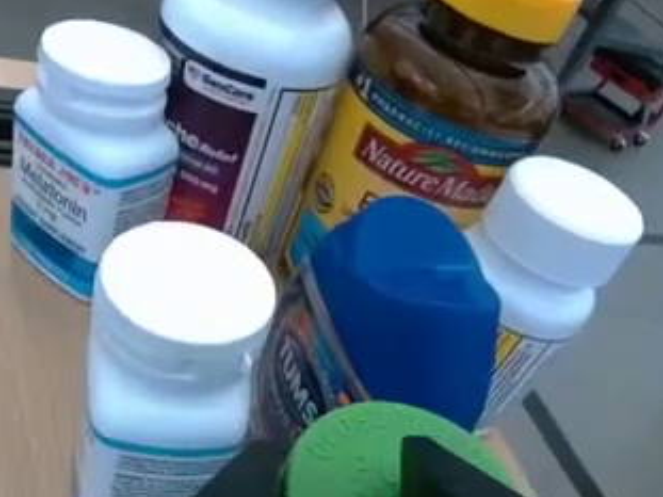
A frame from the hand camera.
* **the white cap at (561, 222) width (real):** 4.1 centimeters
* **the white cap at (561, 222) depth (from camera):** 19.4 centimeters
